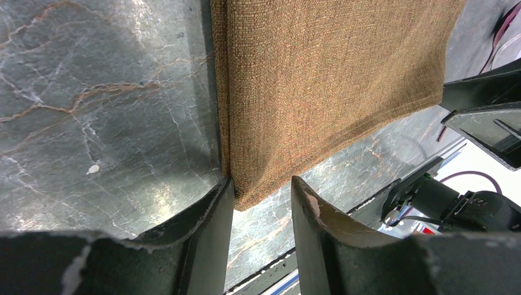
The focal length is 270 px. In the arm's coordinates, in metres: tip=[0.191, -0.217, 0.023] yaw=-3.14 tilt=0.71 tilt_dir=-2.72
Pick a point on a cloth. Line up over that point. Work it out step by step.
Cloth: at (330, 64)
Where the gripper would land: (256, 177)
Error right in the picture ≈ 0.061 m
Error up in the picture ≈ 0.051 m
Picture right, in the arm's axes = (cos(yaw), sin(yaw)) = (cos(-3.14), sin(-3.14)) = (-1.000, -0.002)
Picture up, in the arm's axes = (-sin(yaw), cos(yaw)) = (0.002, -1.000)
Move = error right · picture right + error up · picture up = 0.061 · (-1.000, -0.002) + 0.051 · (0.002, -1.000) = (-0.061, -0.051) m
Target = tip + move = (0.191, -0.217) + (-0.061, -0.051) = (0.130, -0.268) m
Length of the move = √((-0.061)² + (-0.051)²) = 0.080 m
Lined up already (within 0.02 m)? 0.080 ≥ 0.02, so no
